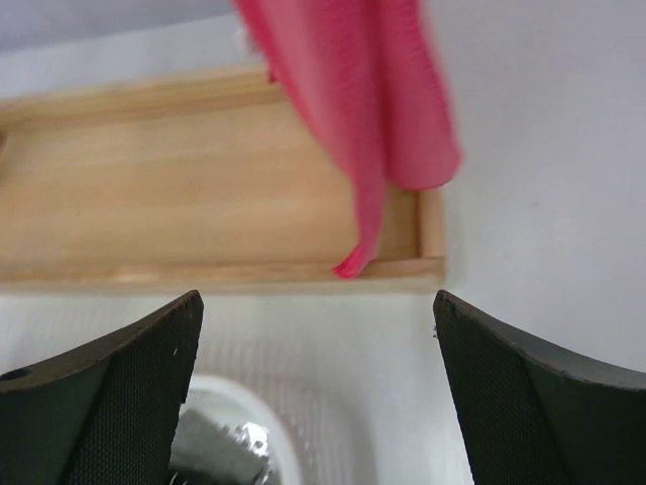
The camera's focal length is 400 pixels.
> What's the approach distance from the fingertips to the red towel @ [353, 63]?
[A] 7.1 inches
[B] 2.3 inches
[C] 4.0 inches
[B] 2.3 inches
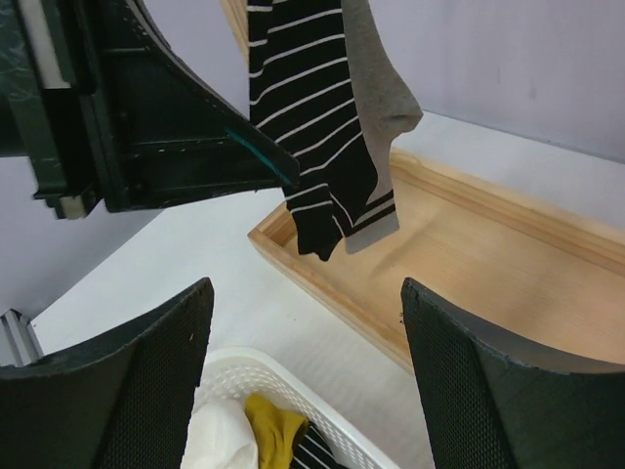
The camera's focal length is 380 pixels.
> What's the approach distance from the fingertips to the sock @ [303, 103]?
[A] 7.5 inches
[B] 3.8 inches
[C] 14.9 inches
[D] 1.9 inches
[B] 3.8 inches
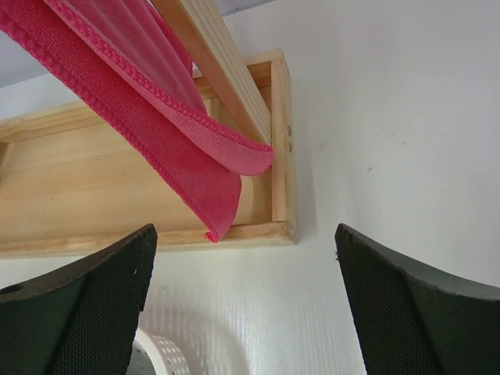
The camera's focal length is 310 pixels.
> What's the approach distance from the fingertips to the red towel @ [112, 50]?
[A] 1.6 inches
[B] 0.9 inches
[A] 1.6 inches
